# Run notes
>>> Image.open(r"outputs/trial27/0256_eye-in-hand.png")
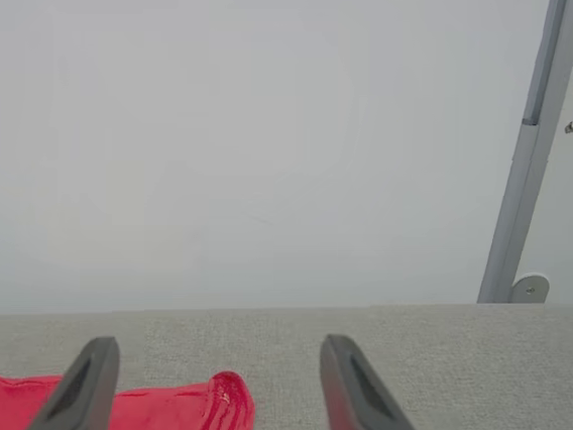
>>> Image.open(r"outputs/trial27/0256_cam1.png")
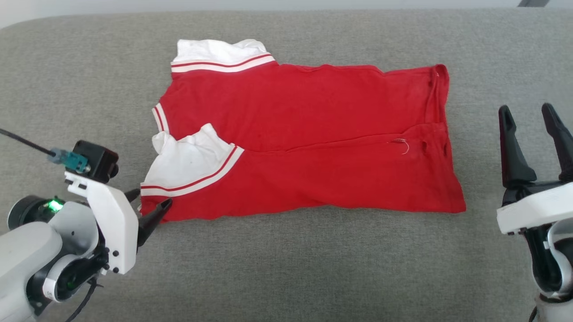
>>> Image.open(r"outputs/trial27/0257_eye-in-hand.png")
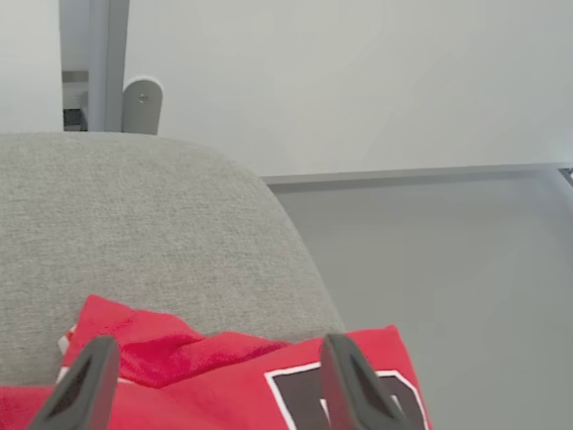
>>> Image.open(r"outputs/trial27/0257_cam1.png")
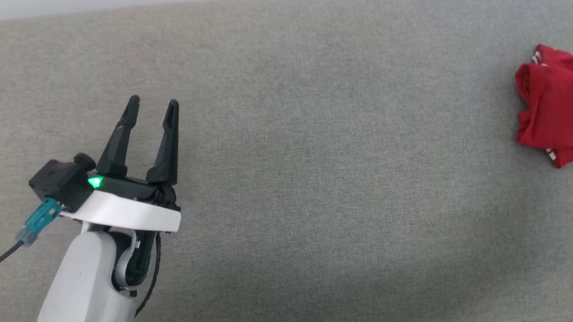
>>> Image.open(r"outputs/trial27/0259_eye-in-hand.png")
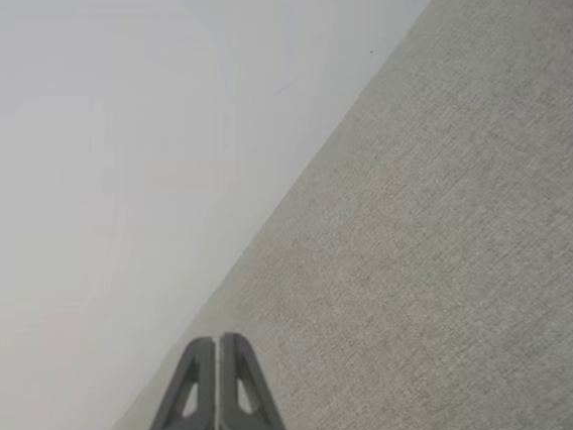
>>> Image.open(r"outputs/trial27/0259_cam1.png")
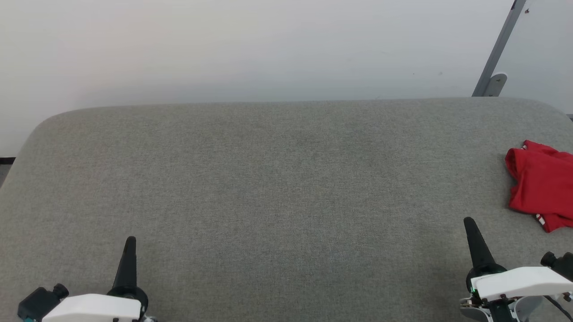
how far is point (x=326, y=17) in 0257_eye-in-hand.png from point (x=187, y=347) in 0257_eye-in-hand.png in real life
roughly 51cm
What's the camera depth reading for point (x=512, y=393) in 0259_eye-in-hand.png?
roughly 18cm
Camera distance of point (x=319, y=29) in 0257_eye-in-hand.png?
roughly 65cm
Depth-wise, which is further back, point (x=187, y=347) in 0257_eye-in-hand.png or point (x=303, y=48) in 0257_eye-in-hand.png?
point (x=303, y=48) in 0257_eye-in-hand.png
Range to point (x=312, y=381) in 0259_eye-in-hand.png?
roughly 26cm
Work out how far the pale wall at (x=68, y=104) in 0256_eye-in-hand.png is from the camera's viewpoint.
roughly 49cm
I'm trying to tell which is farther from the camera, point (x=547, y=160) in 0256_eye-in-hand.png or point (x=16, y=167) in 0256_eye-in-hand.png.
point (x=547, y=160) in 0256_eye-in-hand.png
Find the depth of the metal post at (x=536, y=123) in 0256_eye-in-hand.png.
roughly 60cm
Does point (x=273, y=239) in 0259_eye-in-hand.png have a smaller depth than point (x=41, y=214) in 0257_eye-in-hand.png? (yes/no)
no
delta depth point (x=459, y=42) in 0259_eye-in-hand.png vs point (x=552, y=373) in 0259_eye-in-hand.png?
roughly 15cm
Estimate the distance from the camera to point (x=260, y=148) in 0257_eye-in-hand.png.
roughly 75cm
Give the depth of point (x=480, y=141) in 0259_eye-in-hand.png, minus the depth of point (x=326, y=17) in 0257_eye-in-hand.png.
-38cm
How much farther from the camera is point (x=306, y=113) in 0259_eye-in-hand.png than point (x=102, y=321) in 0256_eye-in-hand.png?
21cm
